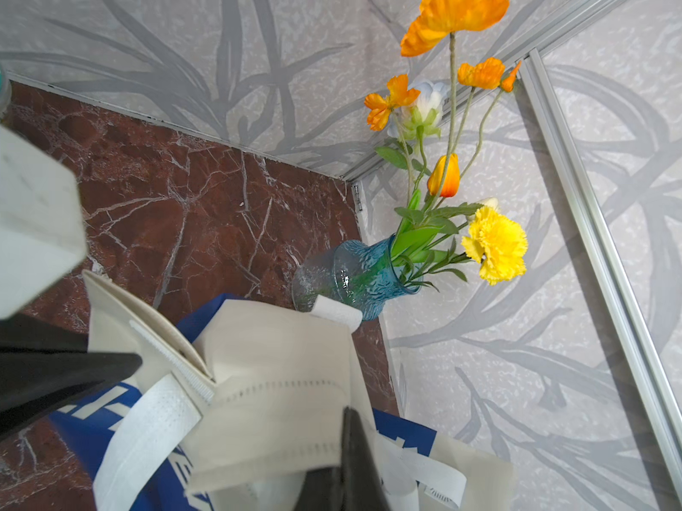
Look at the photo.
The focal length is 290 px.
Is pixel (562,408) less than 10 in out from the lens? nope
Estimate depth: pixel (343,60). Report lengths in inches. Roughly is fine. 17 in
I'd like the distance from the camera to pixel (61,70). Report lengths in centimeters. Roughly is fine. 36 cm
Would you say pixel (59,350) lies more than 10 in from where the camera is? nope
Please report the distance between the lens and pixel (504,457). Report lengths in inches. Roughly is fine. 19 in
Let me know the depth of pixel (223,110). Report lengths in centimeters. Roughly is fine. 48 cm
